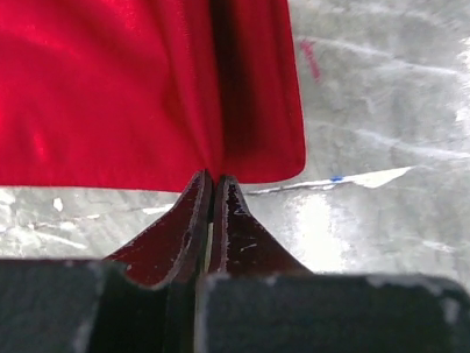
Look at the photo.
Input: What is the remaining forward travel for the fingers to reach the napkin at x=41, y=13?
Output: Approximately 7 cm.
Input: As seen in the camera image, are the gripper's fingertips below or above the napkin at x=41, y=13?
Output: Below.
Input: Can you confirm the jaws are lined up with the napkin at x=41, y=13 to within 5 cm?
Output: No.
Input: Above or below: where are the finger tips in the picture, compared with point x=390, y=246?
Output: Above.
